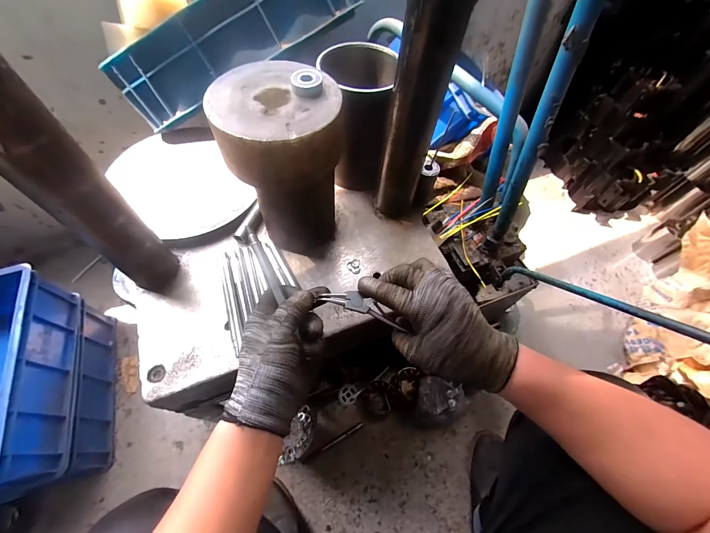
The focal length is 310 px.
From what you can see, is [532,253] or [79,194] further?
[532,253]

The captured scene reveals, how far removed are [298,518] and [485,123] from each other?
913 mm

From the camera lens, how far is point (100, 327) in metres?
0.804

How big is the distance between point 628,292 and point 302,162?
46.31 inches

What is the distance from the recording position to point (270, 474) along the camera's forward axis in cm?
28.1

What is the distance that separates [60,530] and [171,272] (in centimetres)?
68.3

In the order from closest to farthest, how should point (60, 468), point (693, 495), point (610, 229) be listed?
point (693, 495)
point (60, 468)
point (610, 229)

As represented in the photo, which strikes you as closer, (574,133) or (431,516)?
(431,516)

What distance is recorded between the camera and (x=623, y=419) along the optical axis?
28.7 centimetres

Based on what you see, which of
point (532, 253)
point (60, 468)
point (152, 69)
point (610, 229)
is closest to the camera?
point (152, 69)

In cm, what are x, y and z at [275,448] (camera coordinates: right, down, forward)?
(-7.4, 17.0, 28.6)

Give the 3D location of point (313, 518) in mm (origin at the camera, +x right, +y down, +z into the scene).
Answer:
(-91, 546, 664)

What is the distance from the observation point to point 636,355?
0.720 meters

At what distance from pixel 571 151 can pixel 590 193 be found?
18.9 cm

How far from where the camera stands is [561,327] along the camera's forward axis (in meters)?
0.913

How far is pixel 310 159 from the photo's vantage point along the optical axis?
0.328 meters

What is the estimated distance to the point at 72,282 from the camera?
2.971 ft

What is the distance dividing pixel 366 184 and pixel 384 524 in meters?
0.724

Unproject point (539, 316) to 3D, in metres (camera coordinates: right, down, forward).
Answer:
(0.562, 0.151, 0.932)

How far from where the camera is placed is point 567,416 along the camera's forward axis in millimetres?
305

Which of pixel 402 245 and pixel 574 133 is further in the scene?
pixel 574 133

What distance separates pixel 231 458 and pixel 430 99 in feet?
1.402

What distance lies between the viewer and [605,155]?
1.059 metres
